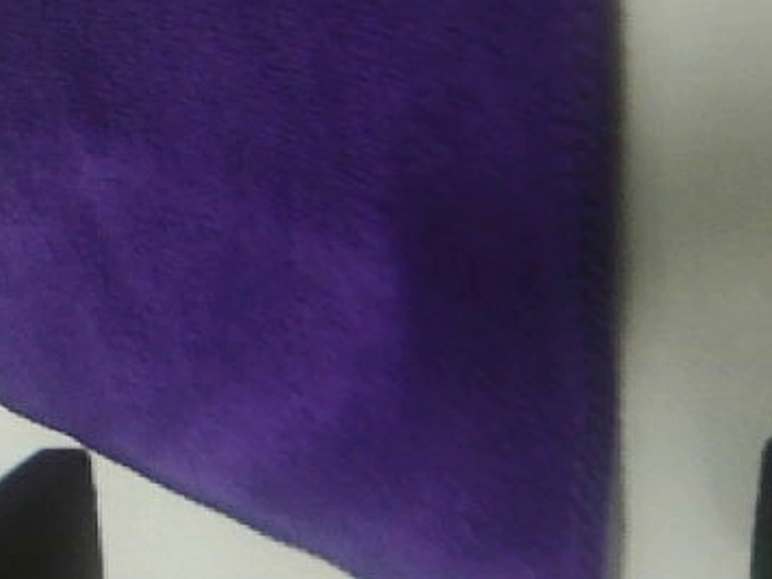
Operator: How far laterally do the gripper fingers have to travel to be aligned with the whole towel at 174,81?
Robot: About 3.6cm left.
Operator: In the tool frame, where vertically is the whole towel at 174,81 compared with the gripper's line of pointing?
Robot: Estimate: 3.7cm up.
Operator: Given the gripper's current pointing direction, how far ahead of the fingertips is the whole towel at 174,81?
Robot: Roughly 5.7cm ahead of the tips.
